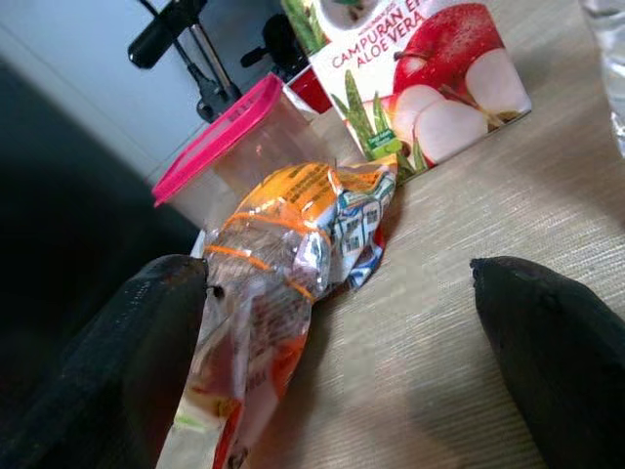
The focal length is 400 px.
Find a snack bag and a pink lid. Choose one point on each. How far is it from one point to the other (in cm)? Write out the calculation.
Snack bag: at (298, 238), depth ≈ 14.3 cm
Pink lid: at (250, 109), depth ≈ 21.4 cm
Offset in the image plane ≈ 7.4 cm
Depth offset = 21.4 − 14.3 = 7.1 cm
Distance = √(offset in the image plane² + depth offset²) = √(7.4² + 7.1²) = 10.3 cm
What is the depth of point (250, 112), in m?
0.213
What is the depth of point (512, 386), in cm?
8.1
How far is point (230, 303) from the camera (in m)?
0.118
